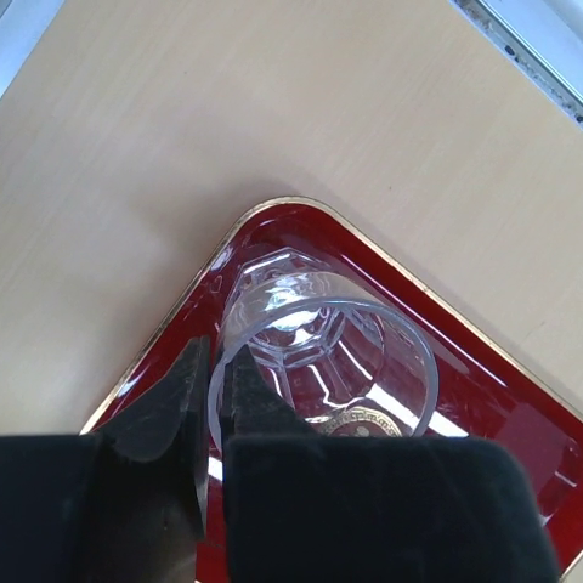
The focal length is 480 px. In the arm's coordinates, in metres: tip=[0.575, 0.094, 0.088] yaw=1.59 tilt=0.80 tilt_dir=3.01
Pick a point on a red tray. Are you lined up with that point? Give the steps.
Red tray: pixel (491, 400)
Where the gripper would land if lowered vertically: (204, 320)
Gap right in the image ≈ 0.143 m
Gap up in the image ≈ -0.045 m
Image right, in the arm's axes = (cos(yaw), sin(yaw)) = (cos(1.59), sin(1.59)) = (-0.019, 1.000)
Image up, in the arm's axes = (-sin(yaw), cos(yaw)) = (-1.000, -0.019)
Move = gap right * image right + gap up * image up = 0.143 * (-0.019, 1.000) + (-0.045) * (-1.000, -0.019) = (0.042, 0.144) m
Goal = tip + move = (0.575, 0.094) + (0.042, 0.144) = (0.617, 0.238) m
Distance to move = sqrt(0.042^2 + 0.144^2) = 0.150 m
Lined up (within 0.02 m)? 0.150 >= 0.02, so no
